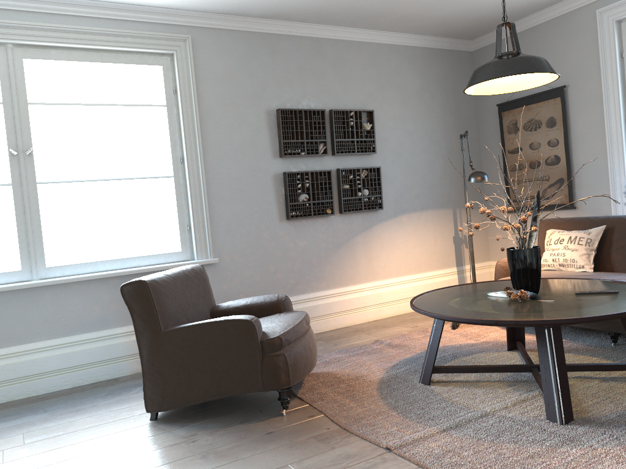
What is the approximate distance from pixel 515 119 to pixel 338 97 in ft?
6.04

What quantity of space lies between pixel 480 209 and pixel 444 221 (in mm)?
2468

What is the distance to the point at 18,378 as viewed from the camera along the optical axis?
144 inches

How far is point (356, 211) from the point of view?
5024 mm

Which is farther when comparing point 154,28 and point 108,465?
point 154,28

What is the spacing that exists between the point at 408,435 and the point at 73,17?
3.59m

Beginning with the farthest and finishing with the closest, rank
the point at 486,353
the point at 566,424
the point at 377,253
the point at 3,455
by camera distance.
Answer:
the point at 377,253
the point at 486,353
the point at 3,455
the point at 566,424

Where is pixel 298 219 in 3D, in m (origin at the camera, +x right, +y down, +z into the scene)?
(-0.13, -0.10, 4.79)

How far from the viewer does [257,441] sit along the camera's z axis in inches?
102

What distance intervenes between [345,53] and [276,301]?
2710mm

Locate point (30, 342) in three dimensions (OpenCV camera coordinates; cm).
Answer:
(-195, 77, 373)

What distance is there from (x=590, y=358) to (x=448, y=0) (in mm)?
3047

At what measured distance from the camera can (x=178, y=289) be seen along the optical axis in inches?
126

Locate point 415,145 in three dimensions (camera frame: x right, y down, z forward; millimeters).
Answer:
(1032, -861, 5466)

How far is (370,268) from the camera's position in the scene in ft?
16.9

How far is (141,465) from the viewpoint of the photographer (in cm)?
245

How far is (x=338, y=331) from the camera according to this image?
480cm

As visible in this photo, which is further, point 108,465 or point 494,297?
point 494,297

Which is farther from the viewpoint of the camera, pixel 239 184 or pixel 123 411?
pixel 239 184

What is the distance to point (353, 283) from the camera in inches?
199

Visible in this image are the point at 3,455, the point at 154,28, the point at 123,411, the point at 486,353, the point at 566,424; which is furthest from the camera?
the point at 154,28

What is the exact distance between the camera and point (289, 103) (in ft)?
15.6

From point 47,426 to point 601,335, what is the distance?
363cm
